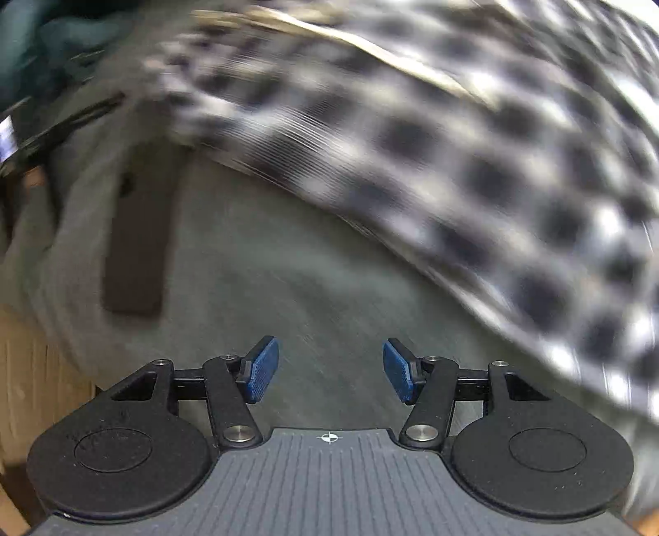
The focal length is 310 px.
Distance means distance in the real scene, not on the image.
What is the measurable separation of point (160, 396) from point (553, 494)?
0.096 meters

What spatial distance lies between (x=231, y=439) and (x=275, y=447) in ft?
0.034

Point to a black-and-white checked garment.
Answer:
[474, 157]

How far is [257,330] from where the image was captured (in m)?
0.211

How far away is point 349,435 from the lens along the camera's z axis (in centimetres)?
6.6

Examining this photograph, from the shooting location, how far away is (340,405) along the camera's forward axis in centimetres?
19.6

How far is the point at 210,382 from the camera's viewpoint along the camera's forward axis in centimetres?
8.6

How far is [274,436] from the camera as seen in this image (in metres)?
0.064

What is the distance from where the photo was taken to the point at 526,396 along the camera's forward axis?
0.250 feet

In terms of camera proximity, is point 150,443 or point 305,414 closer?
point 150,443

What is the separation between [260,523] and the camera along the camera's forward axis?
0.039 metres

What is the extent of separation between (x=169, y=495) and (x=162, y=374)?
5.0cm

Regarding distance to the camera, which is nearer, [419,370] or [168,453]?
[168,453]

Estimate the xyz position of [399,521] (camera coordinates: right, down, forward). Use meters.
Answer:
(0.012, 0.041, 0.040)

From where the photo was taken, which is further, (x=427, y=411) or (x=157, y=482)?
(x=427, y=411)

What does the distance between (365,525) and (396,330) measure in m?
0.161

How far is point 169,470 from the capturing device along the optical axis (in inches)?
1.85

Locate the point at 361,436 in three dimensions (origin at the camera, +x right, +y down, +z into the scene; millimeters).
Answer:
(7, 36, 65)
